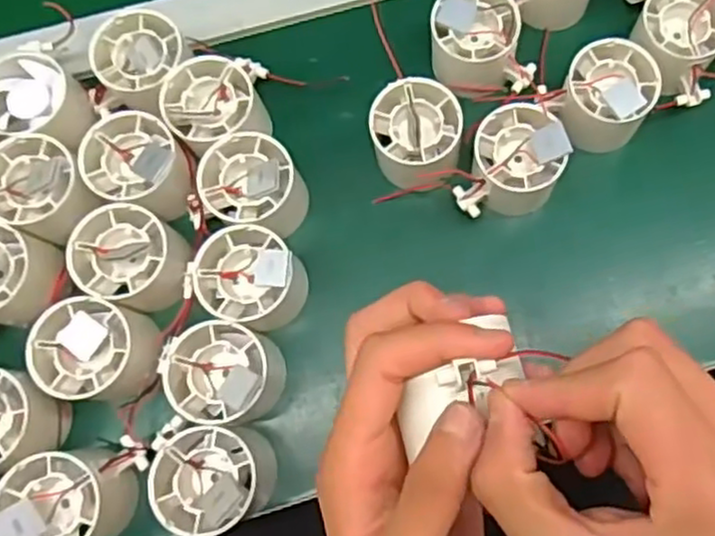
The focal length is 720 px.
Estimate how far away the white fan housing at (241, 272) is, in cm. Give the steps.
Endpoints: (190, 278), (308, 278)
Real size ~ 6.9 cm
Size in the image = 308 - 190 = 118 px
Depth = focal length * real size / size in the image = 720 * 6.9 / 118 = 42.1 cm
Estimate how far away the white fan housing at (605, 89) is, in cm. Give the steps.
Endpoints: (608, 38), (608, 153)
Real size ~ 7.3 cm
Size in the image = 153 - 38 = 115 px
Depth = focal length * real size / size in the image = 720 * 7.3 / 115 = 45.7 cm
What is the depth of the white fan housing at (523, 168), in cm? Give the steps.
Endpoints: (520, 102), (520, 216)
Real size ~ 6.8 cm
Size in the image = 216 - 102 = 114 px
Depth = focal length * real size / size in the image = 720 * 6.8 / 114 = 42.9 cm
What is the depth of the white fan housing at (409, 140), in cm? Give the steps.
Endpoints: (411, 77), (411, 189)
Real size ~ 6.9 cm
Size in the image = 189 - 77 = 112 px
Depth = focal length * real size / size in the image = 720 * 6.9 / 112 = 44.4 cm
